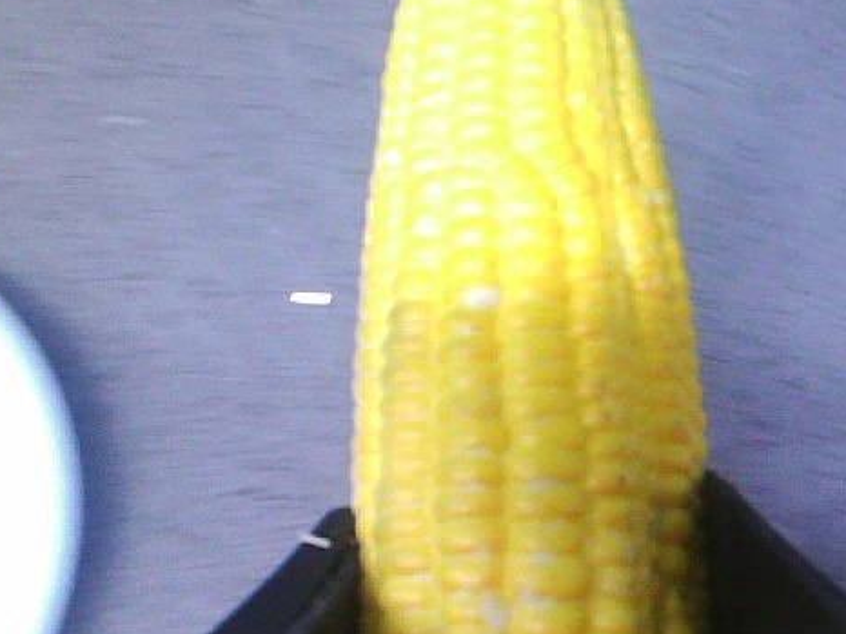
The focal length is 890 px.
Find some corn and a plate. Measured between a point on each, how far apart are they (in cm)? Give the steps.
Corn: at (531, 422), depth ≈ 9.2 cm
Plate: at (13, 465), depth ≈ 25.0 cm
Gap in the image plane ≈ 14.5 cm
Depth gap = 25.0 - 9.2 = 15.8 cm
Straight-line distance = √(gap in the image plane² + depth gap²) = √(14.5² + 15.8²) = 21.4 cm
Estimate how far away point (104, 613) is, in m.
0.247
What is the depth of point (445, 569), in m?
0.088
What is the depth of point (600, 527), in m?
0.090
